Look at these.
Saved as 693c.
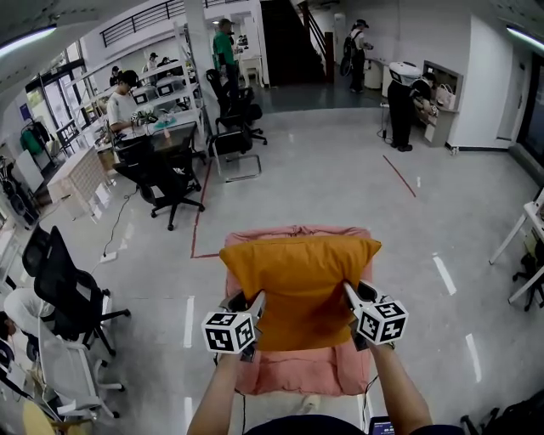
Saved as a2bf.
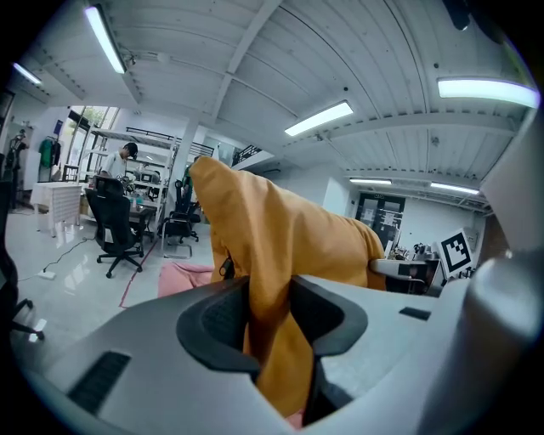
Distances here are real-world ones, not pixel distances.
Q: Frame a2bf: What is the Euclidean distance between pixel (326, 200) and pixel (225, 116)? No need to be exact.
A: 3.4 meters
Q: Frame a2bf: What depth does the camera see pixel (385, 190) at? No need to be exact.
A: About 3.7 meters.
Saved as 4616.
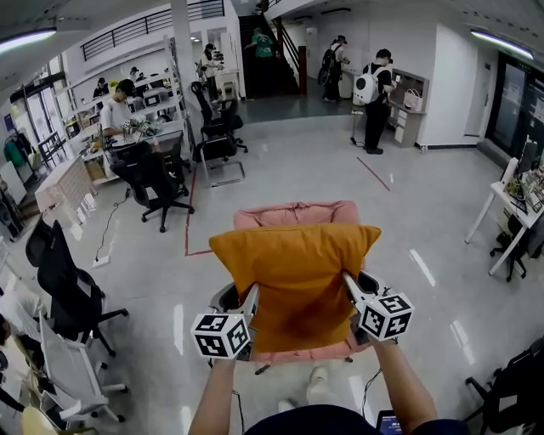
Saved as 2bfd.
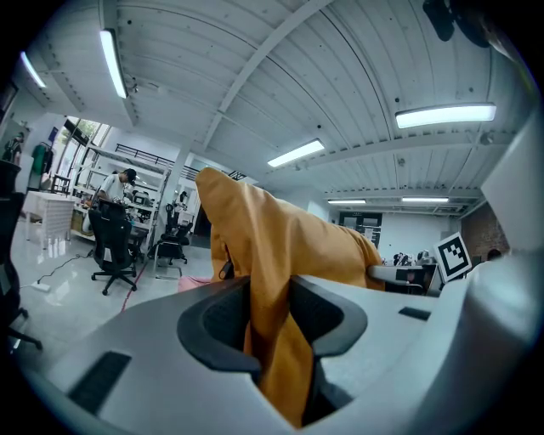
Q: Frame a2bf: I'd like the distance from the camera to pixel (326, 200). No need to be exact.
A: I'd estimate 3.6 meters.
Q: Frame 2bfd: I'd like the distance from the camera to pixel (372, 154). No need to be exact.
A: Roughly 1.7 meters.
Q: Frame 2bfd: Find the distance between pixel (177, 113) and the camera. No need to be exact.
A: Roughly 1.7 meters.
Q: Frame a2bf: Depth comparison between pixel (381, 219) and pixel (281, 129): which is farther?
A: Looks like pixel (381, 219).
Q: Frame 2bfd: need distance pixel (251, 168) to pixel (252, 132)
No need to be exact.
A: Estimated: 1.8 meters.
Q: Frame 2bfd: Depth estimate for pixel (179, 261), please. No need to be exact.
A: 2.4 meters.
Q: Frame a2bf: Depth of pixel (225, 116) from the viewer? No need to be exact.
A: Around 2.4 meters.
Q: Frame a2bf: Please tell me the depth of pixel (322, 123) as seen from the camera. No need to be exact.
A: The camera is 1.5 meters from pixel (322, 123).
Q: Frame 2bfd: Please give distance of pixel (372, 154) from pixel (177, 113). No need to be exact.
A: I get 3.6 meters.
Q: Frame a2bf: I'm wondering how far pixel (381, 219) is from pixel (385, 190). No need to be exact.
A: 1.1 meters
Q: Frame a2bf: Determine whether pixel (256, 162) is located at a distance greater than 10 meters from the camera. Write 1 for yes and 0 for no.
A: 0
